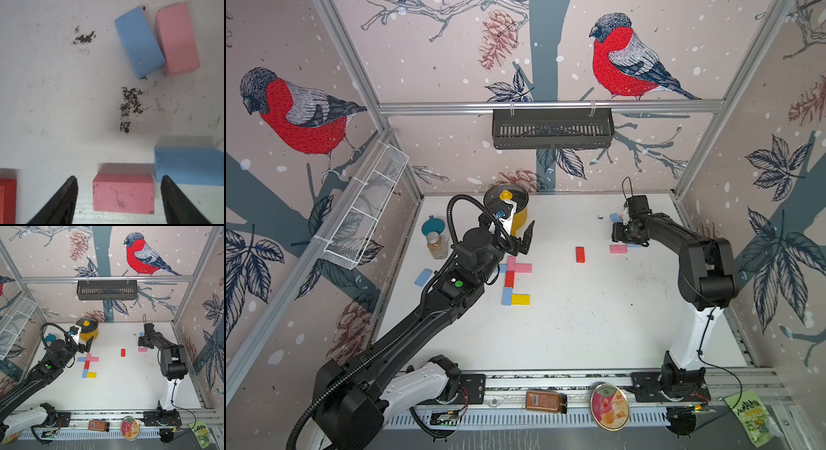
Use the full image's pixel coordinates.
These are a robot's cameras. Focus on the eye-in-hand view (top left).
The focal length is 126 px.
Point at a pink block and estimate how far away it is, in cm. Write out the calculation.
Pixel: (123, 193)
Opposite edges: (93, 193), (154, 194)
Span in pixels = √((154 - 93)² + (194 - 193)²) = 61 px
True span ≈ 6.0 cm
Distance from the camera = focal length × true span / span in pixels = 126 × 6.0 / 61 = 12.4 cm
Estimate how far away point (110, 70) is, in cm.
14.3
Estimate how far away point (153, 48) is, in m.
0.124
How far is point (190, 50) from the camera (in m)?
0.120
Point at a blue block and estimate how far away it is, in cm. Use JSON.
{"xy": [190, 166], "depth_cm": 11.7}
